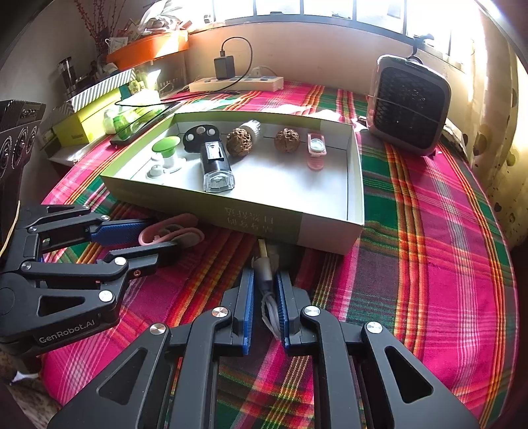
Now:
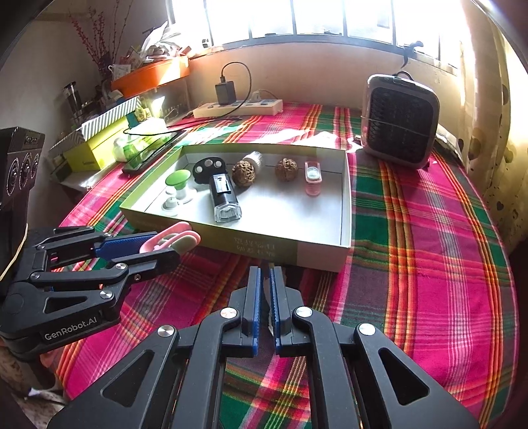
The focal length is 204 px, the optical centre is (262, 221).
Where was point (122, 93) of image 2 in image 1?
[116, 66]
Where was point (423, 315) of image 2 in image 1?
[434, 310]
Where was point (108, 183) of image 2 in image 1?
[95, 155]
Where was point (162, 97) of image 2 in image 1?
[158, 71]
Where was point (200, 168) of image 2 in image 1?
[191, 136]
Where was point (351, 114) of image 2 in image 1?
[355, 97]
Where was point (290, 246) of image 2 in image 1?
[291, 219]
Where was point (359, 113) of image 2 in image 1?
[364, 96]
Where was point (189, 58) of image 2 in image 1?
[189, 33]
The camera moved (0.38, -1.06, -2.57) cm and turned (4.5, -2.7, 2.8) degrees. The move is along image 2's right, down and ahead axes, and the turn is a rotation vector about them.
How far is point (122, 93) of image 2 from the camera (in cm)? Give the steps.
Same point in image 1: (116, 66)
Lens distortion: too large to triangulate
Depth by eye ~ 45.4 cm
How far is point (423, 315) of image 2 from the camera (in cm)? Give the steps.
Same point in image 1: (434, 310)
Lens distortion: too large to triangulate
Depth by eye ~ 11.4 cm
